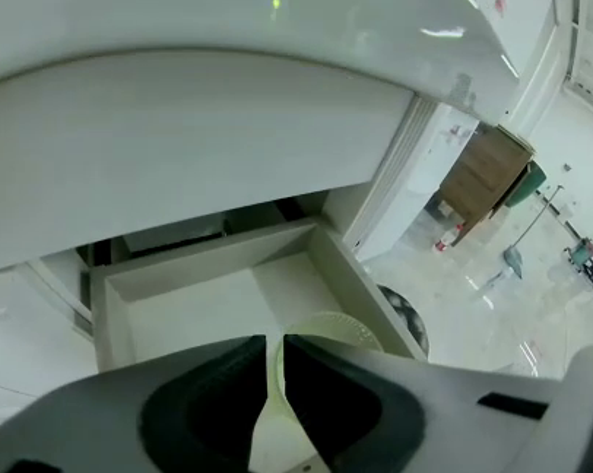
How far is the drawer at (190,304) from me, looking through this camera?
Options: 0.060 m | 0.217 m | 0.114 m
0.217 m

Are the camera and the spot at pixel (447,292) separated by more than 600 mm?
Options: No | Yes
Yes

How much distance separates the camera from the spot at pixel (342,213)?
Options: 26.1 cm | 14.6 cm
26.1 cm

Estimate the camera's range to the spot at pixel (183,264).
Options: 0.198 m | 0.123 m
0.198 m

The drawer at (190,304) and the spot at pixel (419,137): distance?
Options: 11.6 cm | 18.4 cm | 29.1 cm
29.1 cm

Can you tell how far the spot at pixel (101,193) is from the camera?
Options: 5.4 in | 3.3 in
3.3 in

